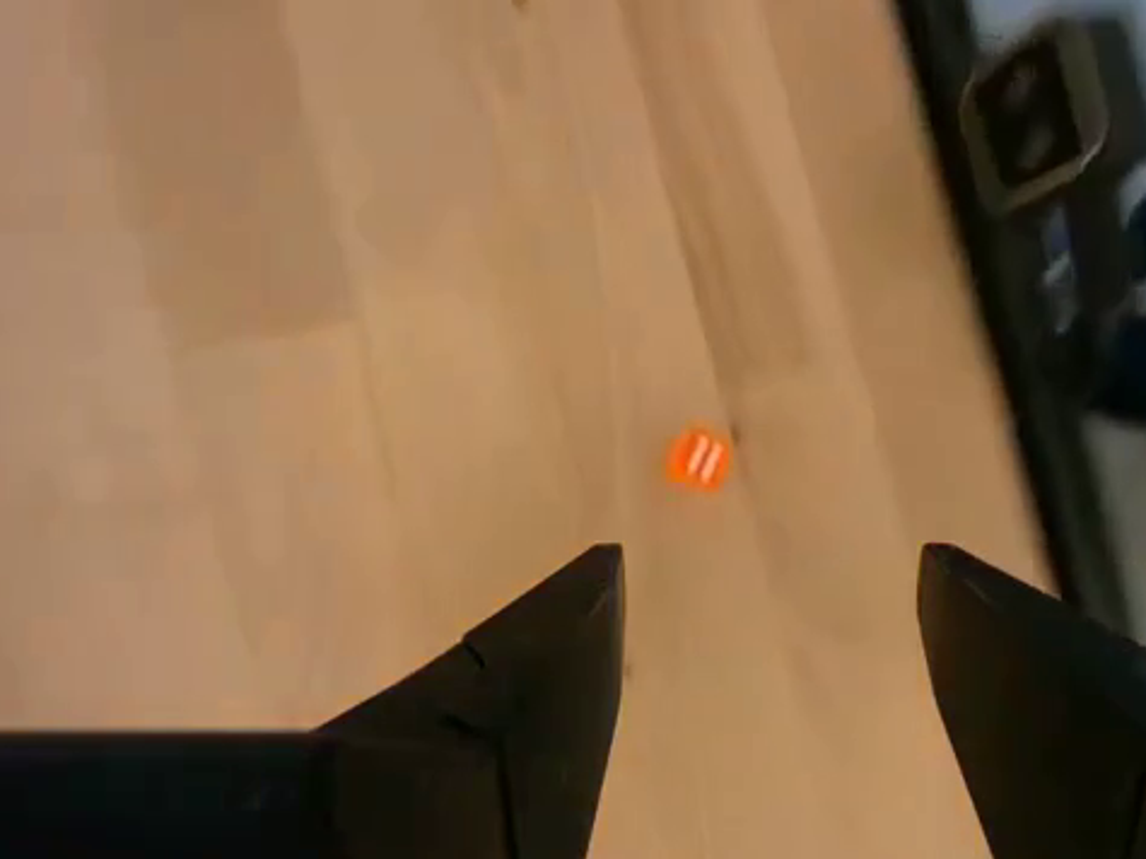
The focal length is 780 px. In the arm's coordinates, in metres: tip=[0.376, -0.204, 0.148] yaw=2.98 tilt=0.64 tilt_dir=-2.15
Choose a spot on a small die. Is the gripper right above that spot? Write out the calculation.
Small die: at (698, 459)
Going straight down, the gripper lands at: (601, 603)
Gap right in the image ~ 0.027 m
Gap up in the image ~ 0.043 m
Image right, in the arm's axes = (cos(yaw), sin(yaw)) = (cos(2.98), sin(2.98)) = (-0.987, 0.161)
Image up, in the arm's axes = (-sin(yaw), cos(yaw)) = (-0.161, -0.987)
Move = gap right * image right + gap up * image up = 0.027 * (-0.987, 0.161) + 0.043 * (-0.161, -0.987) = (-0.034, -0.038) m
Target = tip + move = (0.376, -0.204) + (-0.034, -0.038) = (0.342, -0.242) m
Distance to move = sqrt((-0.034)**2 + (-0.038)**2) = 0.051 m
Lined up (within 0.02 m)? 0.051 >= 0.02, so no
